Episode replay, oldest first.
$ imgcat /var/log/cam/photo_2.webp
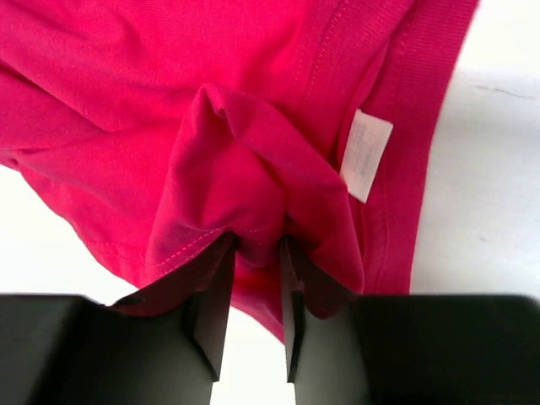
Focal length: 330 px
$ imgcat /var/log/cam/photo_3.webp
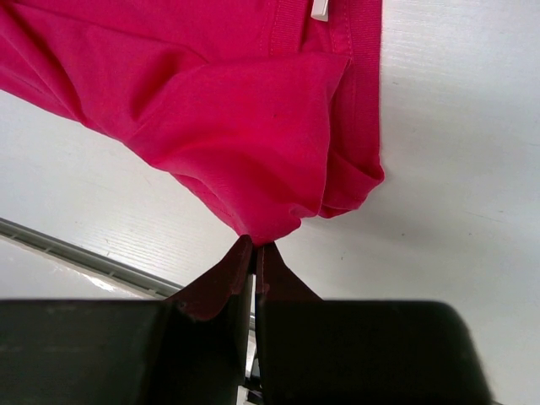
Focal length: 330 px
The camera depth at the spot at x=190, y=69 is 21 cm.
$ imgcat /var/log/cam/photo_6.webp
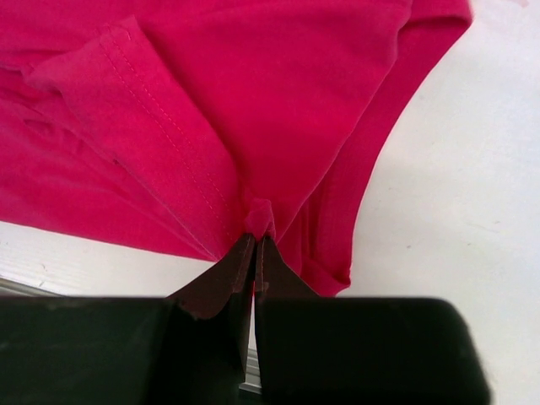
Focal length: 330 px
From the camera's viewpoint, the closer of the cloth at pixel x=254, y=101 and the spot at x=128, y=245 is the cloth at pixel x=254, y=101.
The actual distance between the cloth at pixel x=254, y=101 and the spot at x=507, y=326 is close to 26 cm.
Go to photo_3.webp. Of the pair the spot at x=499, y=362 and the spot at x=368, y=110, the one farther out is the spot at x=499, y=362.
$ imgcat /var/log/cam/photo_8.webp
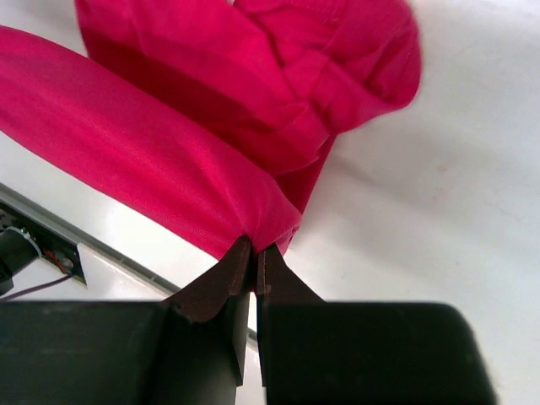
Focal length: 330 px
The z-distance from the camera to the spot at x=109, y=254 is 47 cm.
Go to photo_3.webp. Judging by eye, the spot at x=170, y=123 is 22 cm from the camera.
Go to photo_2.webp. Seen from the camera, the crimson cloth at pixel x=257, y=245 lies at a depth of 14 cm.
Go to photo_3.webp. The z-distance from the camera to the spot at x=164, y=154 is 23 cm.
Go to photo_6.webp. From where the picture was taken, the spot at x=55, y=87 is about 19 cm away.
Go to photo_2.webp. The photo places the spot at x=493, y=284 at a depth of 15 cm.
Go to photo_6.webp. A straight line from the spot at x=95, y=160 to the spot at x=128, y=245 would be 6 cm long.
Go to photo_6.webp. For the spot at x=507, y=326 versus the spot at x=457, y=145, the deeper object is the spot at x=507, y=326.
